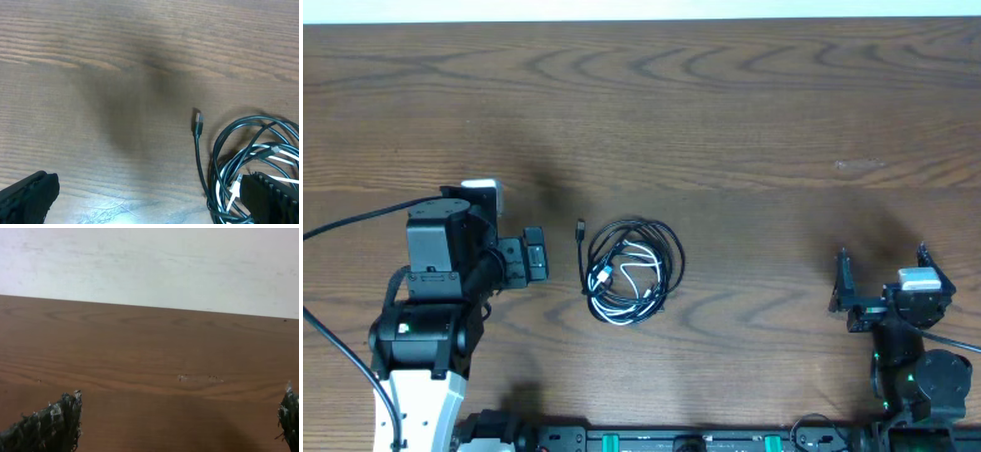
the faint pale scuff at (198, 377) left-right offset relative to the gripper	0.042 m to the right
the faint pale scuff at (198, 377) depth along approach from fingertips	0.230 m
